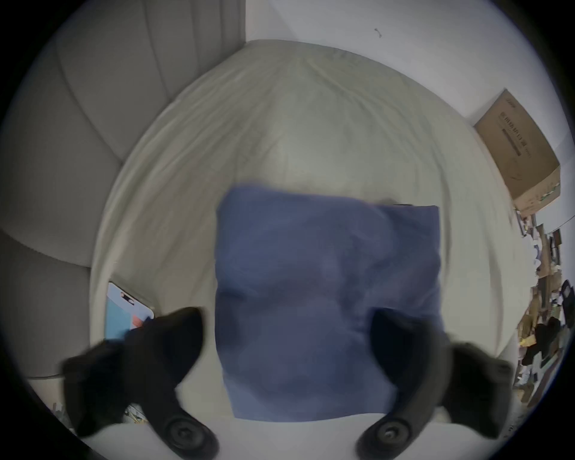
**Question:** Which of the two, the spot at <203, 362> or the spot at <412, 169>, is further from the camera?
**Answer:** The spot at <412, 169>

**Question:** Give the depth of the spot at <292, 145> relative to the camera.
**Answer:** Approximately 19.4 cm

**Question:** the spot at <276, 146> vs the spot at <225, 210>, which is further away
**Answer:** The spot at <276, 146>

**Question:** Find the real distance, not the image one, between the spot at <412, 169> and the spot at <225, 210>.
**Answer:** Approximately 26.8 cm

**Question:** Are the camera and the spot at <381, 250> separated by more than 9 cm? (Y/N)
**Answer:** Y

